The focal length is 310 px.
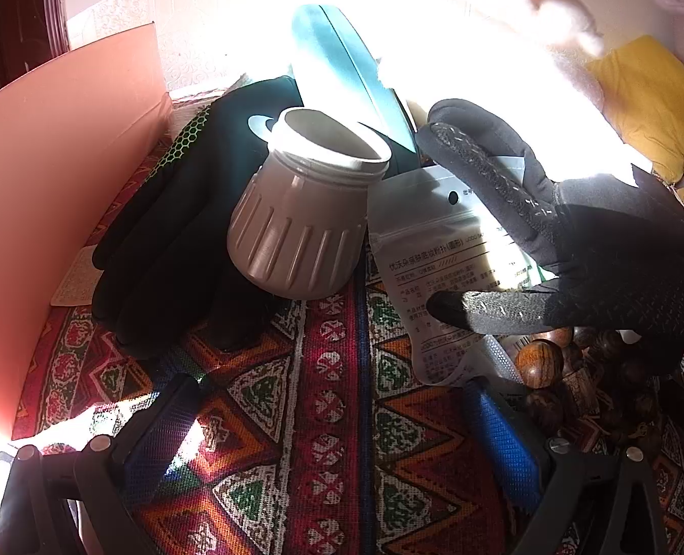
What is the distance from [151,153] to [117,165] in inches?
1.97

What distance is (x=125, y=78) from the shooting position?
0.526 ft

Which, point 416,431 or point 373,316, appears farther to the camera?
point 373,316

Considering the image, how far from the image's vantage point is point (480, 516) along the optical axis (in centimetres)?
5.8

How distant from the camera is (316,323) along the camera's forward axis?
0.107 m

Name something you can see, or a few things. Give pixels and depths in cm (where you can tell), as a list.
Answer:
- ribbed grey plastic jar [299,227]
- black glove [174,248]
- woven patterned cloth [327,475]: 7.1 cm

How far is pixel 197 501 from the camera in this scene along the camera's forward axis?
0.061 metres

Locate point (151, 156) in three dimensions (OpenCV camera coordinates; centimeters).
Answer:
(-16.3, -10.7, 22.0)

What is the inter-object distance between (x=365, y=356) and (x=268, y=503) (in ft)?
0.179

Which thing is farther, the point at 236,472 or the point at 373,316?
the point at 373,316

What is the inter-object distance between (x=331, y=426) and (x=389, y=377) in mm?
24

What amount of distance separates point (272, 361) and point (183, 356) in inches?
1.27

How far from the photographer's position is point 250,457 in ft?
0.242

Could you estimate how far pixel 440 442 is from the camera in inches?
3.08

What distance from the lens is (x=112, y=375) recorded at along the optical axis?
0.287 ft

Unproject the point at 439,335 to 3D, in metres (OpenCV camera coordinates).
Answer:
(0.034, 0.020, 0.103)

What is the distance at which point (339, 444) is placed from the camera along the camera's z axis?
7.8 cm
